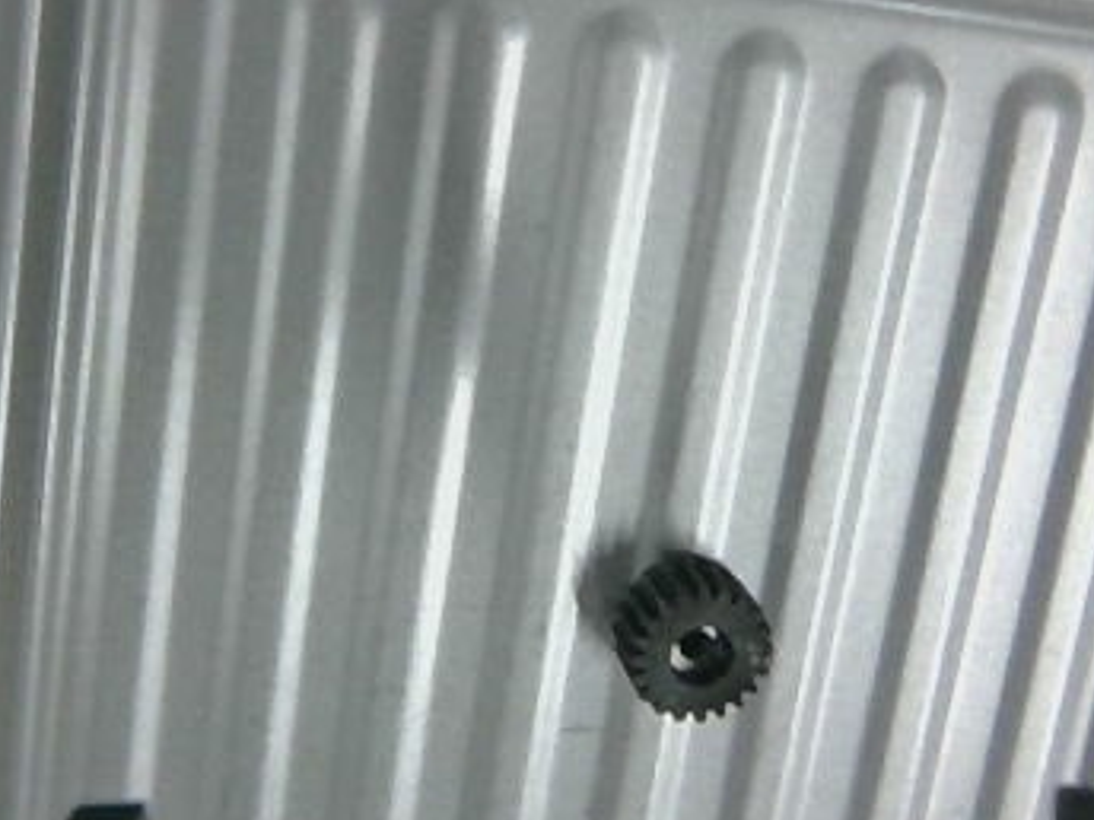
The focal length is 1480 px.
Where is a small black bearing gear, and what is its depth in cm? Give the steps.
Position in the image: (691, 637)
Edge pixels: (639, 574), (740, 701)
Span in pixels = sqrt((740 - 639)^2 + (701 - 574)^2) = 162 px
True span ≈ 2.3 cm
Depth = focal length * true span / span in pixels = 1480 * 2.3 / 162 = 21.0 cm
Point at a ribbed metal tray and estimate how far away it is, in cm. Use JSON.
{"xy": [481, 192], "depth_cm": 20.7}
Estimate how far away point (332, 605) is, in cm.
21.8
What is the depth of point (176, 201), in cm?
20.5
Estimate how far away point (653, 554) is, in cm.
22.0
